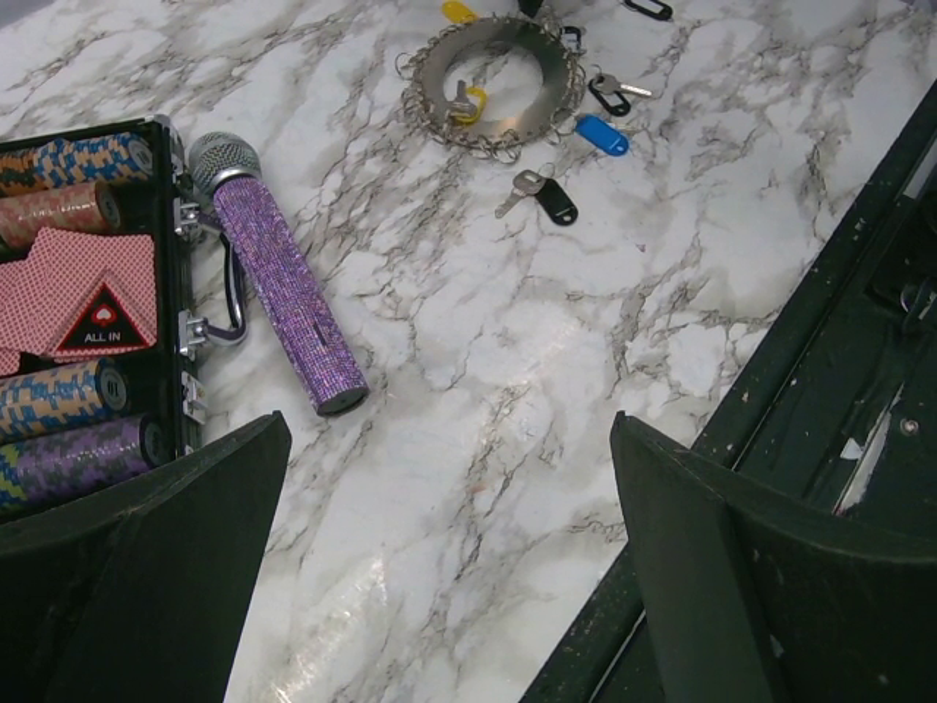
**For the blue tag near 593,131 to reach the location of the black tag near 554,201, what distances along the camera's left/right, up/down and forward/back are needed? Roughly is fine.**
4 cm to the left; 7 cm down; 3 cm back

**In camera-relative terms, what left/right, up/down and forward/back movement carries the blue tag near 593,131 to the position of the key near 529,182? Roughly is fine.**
6 cm to the left; 5 cm down; 2 cm back

